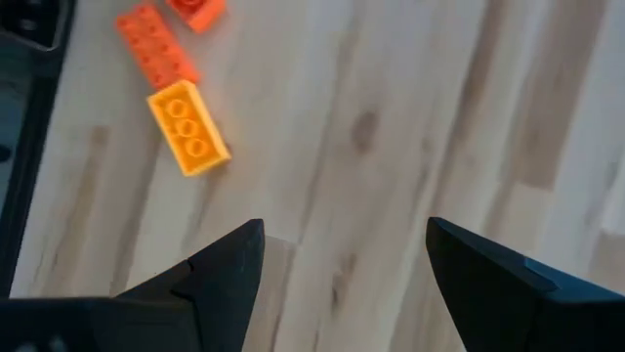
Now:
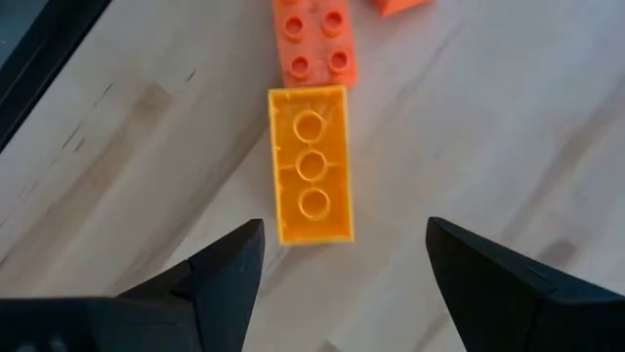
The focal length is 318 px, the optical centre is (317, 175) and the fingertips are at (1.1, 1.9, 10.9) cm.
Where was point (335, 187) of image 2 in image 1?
[205, 134]
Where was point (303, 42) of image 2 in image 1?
[154, 66]
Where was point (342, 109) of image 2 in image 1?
[188, 92]
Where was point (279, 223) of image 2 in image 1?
[181, 165]
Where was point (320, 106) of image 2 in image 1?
[179, 95]
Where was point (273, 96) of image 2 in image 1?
[151, 99]
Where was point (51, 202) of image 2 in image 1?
[67, 215]
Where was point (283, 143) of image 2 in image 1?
[167, 122]
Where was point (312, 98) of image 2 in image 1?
[173, 92]
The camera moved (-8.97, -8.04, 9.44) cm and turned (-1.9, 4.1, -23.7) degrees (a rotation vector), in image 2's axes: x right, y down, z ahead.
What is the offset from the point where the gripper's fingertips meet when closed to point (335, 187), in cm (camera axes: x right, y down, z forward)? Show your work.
Match in image 1: (205, 134)
Lens distortion: small
Corrected for the turn = (205, 134) rotated by (1.9, -4.1, 23.7) degrees = (208, 75)
Disparity in x = 208 - 335 = -127 px
Pixels from centre = 208 - 317 = -109 px
Depth = (focal length × move right - pixels from centre × move ahead) / disparity = (318 × (-8.97) - (-109) × 9.44) / (-127) = (-2852.46 - (-1028.96)) / (-127) = -1823.5 / (-127) = 14.4 cm
Right of the camera = (x - centre x) × depth / focal length = (335 - 317) × 14.4 / 318 = 0.8 cm
Down from the camera = (y - centre y) × depth / focal length = (187 - 175) × 14.4 / 318 = 0.5 cm
Offset = (right, down, depth) - fingertips = (0.8, 0.5, 14.4) - (1.1, 1.9, 10.9) = (-0.3, -1.4, 3.5) cm
Between the fingers? no
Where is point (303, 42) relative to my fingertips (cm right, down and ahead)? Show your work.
Match in image 1: (154, 66)
Lens distortion: small
Corrected for the turn = (154, 66) rotated by (1.9, -4.1, 23.7) degrees = (186, -14)
Disparity in x = 186 - 303 = -117 px
Pixels from centre = 186 - 317 = -131 px
Depth = (focal length × move right - pixels from centre × move ahead) / disparity = (318 × (-8.97) - (-131) × 9.44) / (-117) = (-2852.46 - (-1236.64)) / (-117) = -1615.82 / (-117) = 13.8 cm
Right of the camera = (x - centre x) × depth / focal length = (303 - 317) × 13.8 / 318 = -0.6 cm
Down from the camera = (y - centre y) × depth / focal length = (42 - 175) × 13.8 / 318 = -5.8 cm
Offset = (right, down, depth) - fingertips = (-0.6, -5.8, 13.8) - (1.1, 1.9, 10.9) = (-1.7, -7.7, 2.9) cm
Between the fingers? no
